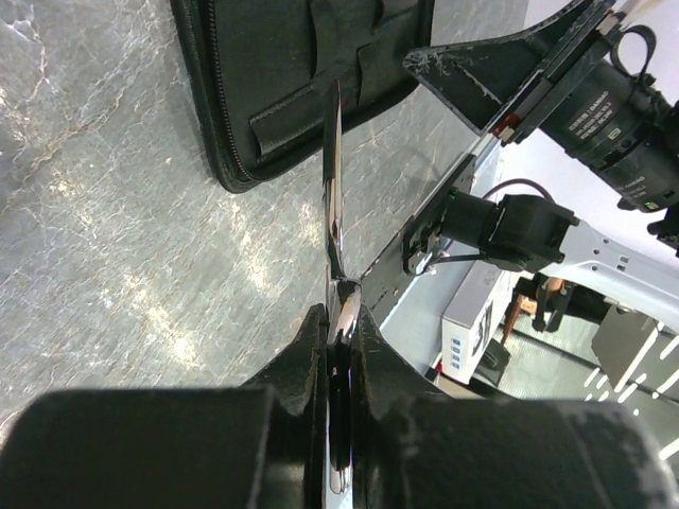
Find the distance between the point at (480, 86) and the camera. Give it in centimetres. 27.8 centimetres
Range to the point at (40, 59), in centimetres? 13.3 centimetres
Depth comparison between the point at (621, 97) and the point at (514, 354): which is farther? the point at (514, 354)
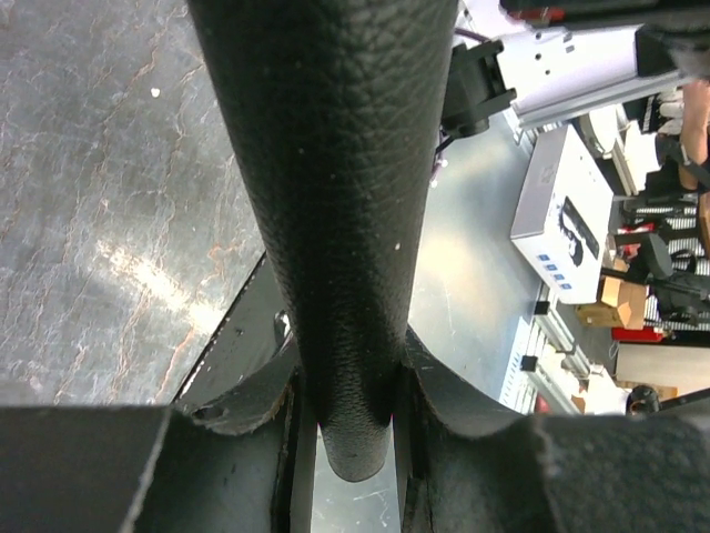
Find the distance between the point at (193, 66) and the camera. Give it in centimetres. 36.2 centimetres
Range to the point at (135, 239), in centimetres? 32.1 centimetres
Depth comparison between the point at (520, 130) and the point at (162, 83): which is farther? the point at (520, 130)
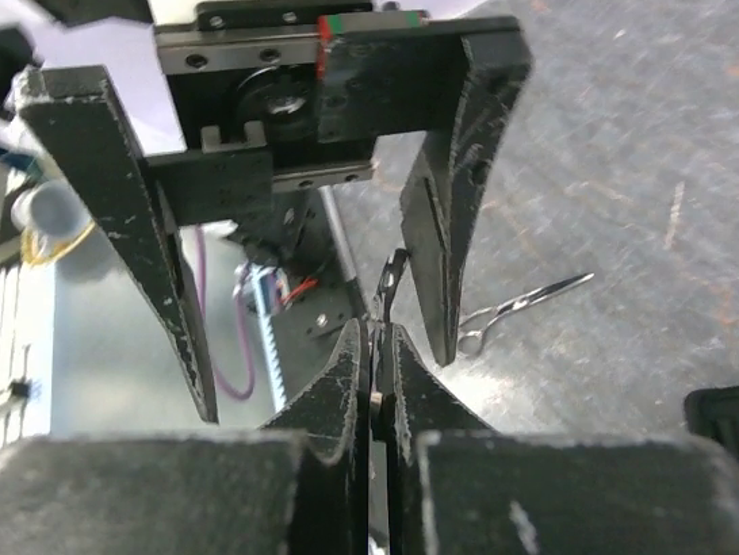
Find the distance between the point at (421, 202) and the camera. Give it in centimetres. 20.4 centimetres
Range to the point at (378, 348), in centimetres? 12.5 centimetres
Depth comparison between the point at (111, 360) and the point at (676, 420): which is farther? the point at (111, 360)
